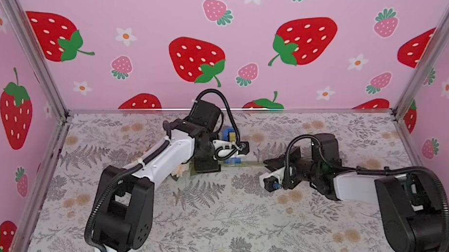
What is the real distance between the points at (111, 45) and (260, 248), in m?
0.731
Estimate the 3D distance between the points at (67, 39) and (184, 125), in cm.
53.5
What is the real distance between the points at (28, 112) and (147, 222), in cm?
66.8
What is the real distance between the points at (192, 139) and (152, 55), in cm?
48.1
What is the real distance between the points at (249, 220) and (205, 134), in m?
0.323
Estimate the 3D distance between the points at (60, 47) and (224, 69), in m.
0.504
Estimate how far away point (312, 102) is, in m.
1.243
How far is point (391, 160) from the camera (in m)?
1.110
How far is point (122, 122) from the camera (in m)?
1.205
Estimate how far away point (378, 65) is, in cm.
113.4
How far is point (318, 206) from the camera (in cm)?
100.1
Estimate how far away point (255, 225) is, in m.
0.961
